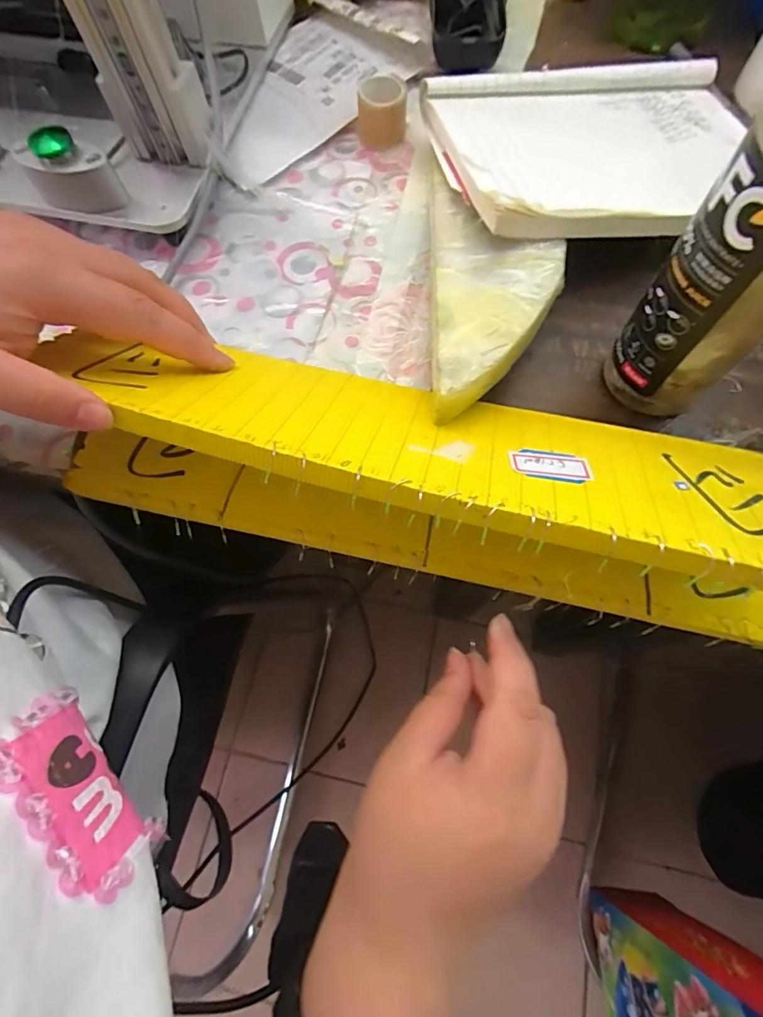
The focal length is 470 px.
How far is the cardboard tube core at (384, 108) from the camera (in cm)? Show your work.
Endpoints: (382, 75), (381, 150)
Actual span ≈ 5.2 cm
Span in the image = √((382 − 381)² + (150 − 75)²) = 75 px
Depth = focal length × actual span ÷ span in the image = 470 × 5.2 ÷ 75 = 32.6 cm
